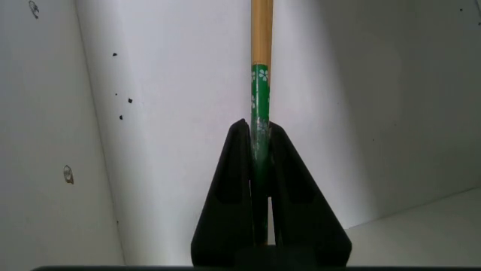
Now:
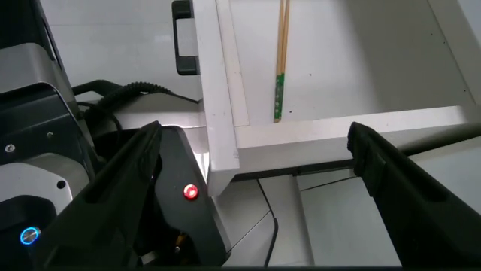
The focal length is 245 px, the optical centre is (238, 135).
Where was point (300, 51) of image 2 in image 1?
[226, 76]
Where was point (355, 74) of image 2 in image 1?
[324, 111]
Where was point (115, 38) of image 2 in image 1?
out of view
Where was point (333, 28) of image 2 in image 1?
[286, 22]
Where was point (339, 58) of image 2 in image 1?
[297, 81]
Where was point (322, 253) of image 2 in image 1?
out of view
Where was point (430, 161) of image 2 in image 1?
out of view
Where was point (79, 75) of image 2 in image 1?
out of view
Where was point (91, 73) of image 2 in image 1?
out of view
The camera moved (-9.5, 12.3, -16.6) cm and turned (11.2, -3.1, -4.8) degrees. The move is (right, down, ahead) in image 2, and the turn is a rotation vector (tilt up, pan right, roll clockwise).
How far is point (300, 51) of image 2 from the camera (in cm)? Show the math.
Same point in image 1: (226, 76)
Lens distortion: small
With the camera's turn undone = (226, 76) rotated by (-11.2, 3.1, 4.8) degrees = (242, 125)
Shift in y = 125 - 51 = 74 px
Pixels from centre = 125 - 135 = -10 px
Depth = (focal length · move down - pixels from centre · move ahead) / shift = (245 · 12.3 - (-10) · (-16.6)) / 74 = (3013.5 - 166) / 74 = 2847.5 / 74 = 38.5 cm
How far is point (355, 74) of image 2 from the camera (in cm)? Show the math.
Same point in image 1: (324, 111)
Lens distortion: small
With the camera's turn undone = (324, 111) rotated by (-11.2, 3.1, 4.8) degrees = (339, 167)
Shift in y = 167 - 74 = 93 px
Pixels from centre = 167 - 135 = 32 px
Depth = (focal length · move down - pixels from centre · move ahead) / shift = (245 · 12.3 - 32 · (-16.6)) / 93 = (3013.5 - (-531.2)) / 93 = 3544.7 / 93 = 38.1 cm
